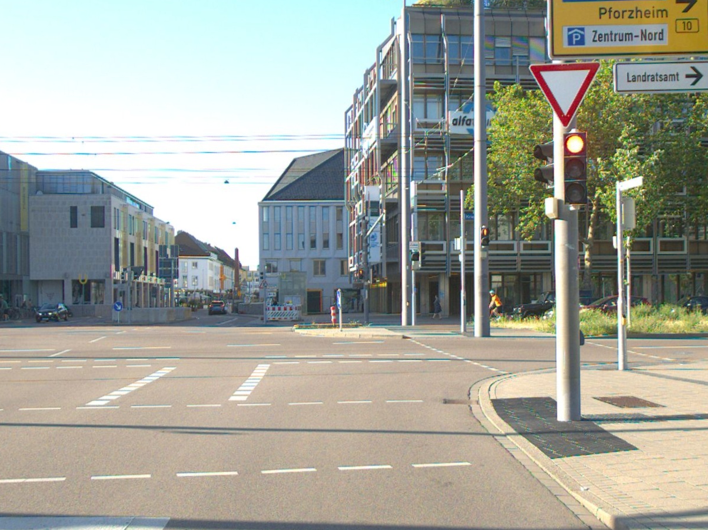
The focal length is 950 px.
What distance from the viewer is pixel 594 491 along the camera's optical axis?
23.8 ft

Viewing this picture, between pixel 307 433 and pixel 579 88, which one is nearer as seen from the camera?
pixel 307 433

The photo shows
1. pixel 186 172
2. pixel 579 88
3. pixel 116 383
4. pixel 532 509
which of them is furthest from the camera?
pixel 186 172

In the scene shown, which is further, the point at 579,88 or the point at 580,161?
the point at 580,161

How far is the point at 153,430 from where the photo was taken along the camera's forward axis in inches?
409

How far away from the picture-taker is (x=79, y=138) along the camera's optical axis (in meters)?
33.5

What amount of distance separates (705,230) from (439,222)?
20.3 m

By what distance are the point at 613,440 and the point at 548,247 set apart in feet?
194

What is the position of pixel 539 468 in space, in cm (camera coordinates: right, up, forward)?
(162, -170, 823)

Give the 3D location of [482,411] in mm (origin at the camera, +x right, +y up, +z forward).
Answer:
(1688, -1834, 12413)

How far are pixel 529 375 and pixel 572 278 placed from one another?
182 feet

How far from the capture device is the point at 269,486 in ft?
24.6

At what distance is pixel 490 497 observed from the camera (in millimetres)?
7160

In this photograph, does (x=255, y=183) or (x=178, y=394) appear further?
(x=255, y=183)

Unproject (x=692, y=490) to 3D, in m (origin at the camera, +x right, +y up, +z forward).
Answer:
(2.58, -1.64, 7.14)

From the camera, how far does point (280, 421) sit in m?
11.3

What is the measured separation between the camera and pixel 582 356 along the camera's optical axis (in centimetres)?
2252

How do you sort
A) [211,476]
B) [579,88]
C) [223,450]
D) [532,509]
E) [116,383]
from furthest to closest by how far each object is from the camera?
[116,383]
[579,88]
[223,450]
[211,476]
[532,509]

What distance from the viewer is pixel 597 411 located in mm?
11880

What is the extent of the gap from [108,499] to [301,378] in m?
10.1

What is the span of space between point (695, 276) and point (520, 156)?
22.1 metres

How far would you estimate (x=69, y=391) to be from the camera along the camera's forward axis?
14.7 metres

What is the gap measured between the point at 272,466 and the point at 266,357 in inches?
535
